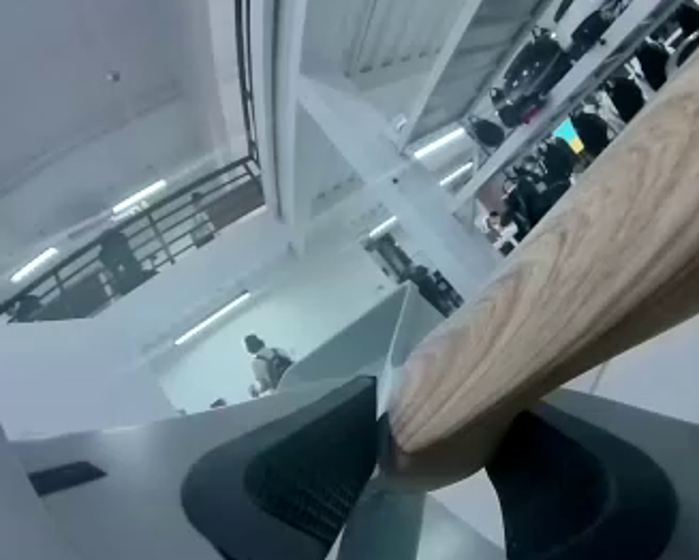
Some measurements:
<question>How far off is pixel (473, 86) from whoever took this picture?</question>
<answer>approximately 142.9 cm</answer>
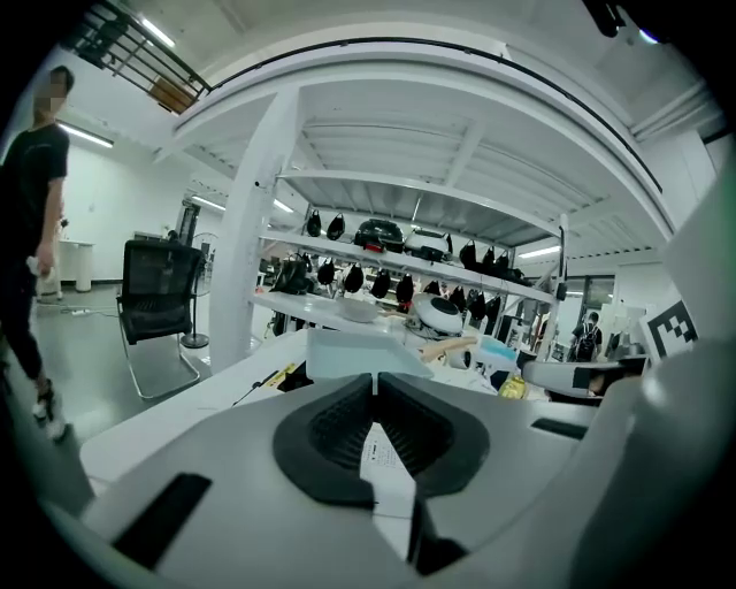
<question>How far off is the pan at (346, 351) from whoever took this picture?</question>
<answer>approximately 35.2 cm</answer>
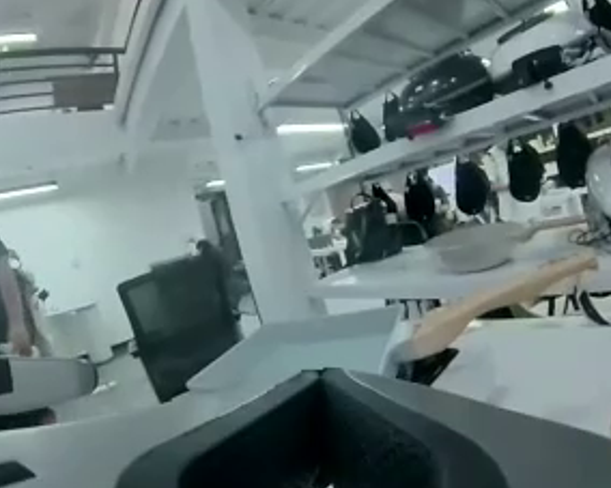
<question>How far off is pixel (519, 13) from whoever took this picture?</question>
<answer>approximately 89.3 cm</answer>
